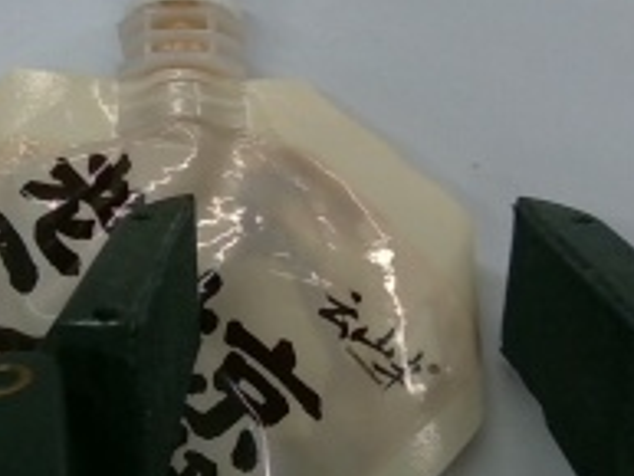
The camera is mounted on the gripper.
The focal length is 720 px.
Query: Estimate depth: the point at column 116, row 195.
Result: 9.4 cm
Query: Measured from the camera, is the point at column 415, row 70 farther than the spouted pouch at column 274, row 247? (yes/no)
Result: yes
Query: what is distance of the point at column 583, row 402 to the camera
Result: 8.1 cm
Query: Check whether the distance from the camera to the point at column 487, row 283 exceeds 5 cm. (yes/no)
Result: yes
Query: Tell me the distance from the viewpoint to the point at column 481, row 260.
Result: 11.8 cm
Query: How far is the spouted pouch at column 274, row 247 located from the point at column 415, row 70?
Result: 5.3 cm
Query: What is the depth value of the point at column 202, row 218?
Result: 9.4 cm
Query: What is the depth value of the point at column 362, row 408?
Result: 10.3 cm
